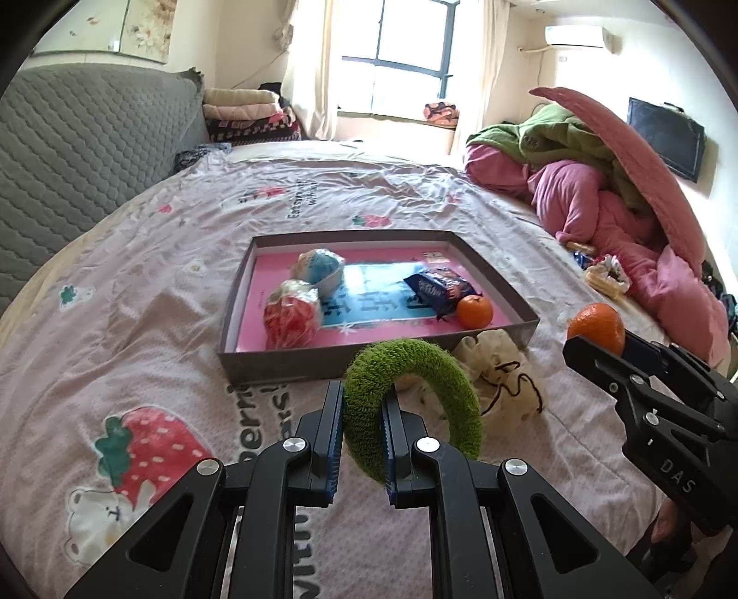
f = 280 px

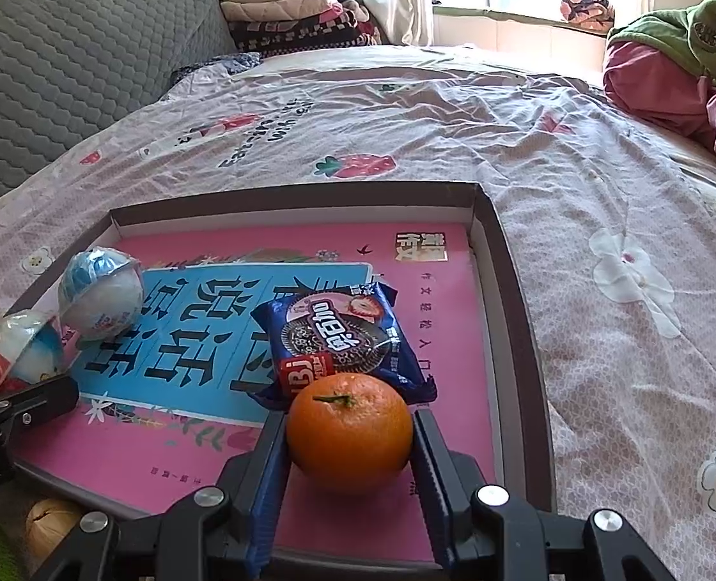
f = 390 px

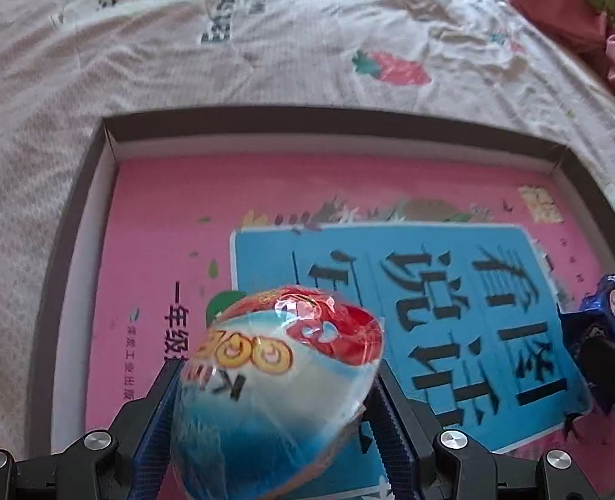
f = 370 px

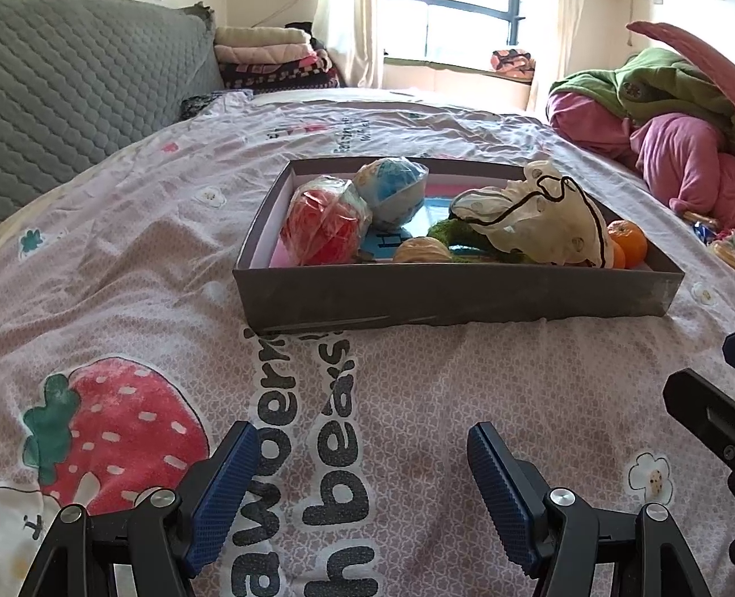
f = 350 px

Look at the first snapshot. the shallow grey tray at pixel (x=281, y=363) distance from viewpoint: 210mm
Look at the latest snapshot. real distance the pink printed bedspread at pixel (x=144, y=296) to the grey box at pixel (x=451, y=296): 197mm
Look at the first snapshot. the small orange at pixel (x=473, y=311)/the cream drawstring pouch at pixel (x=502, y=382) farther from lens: the small orange
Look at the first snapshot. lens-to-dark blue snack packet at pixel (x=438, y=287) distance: 291mm
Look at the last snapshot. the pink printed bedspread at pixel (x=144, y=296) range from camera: 205mm
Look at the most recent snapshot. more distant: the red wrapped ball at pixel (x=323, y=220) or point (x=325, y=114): point (x=325, y=114)
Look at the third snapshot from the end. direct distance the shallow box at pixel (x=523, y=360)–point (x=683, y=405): 98mm
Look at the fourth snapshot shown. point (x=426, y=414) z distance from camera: 130mm
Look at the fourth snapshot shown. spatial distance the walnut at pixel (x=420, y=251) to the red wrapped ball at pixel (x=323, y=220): 53mm
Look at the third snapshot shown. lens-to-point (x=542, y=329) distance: 158mm
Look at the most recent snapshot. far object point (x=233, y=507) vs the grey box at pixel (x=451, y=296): the grey box at pixel (x=451, y=296)
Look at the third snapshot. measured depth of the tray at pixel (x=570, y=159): 216mm
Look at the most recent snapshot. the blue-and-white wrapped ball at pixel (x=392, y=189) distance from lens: 224mm
